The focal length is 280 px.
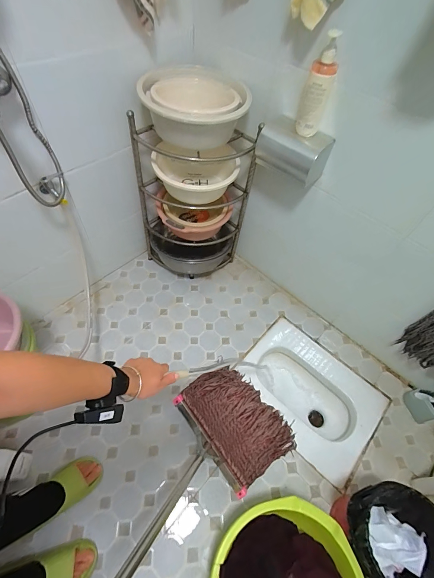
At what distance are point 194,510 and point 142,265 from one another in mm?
1057

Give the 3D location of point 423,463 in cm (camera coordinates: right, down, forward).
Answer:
(76.5, 64.6, 105.2)

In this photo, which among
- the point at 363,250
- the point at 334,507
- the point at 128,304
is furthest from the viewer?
the point at 128,304

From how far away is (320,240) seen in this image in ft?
4.07

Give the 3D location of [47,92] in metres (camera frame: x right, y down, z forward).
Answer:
(-0.552, -0.643, 0.928)

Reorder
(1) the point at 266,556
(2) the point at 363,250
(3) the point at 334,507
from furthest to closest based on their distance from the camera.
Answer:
1. (2) the point at 363,250
2. (3) the point at 334,507
3. (1) the point at 266,556

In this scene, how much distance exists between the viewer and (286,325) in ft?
4.52

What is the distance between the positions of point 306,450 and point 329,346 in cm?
47.0

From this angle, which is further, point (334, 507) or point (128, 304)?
point (128, 304)

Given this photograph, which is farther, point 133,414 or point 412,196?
point 133,414

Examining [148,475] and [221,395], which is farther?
[221,395]

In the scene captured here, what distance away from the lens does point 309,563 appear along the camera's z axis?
2.605ft

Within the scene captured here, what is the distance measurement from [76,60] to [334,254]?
1.14 meters

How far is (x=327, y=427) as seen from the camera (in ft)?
4.00

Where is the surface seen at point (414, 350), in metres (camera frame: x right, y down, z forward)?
(0.726, 0.226, 1.044)

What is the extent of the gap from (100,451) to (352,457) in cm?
91.2

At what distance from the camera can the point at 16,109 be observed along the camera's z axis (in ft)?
2.37

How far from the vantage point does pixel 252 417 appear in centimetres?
108.5

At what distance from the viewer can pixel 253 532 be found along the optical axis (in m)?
0.85

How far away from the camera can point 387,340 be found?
3.982 feet

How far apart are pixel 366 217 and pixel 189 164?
2.338 ft

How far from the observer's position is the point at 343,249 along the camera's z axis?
1.21 metres

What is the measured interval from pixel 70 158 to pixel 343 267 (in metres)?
1.27
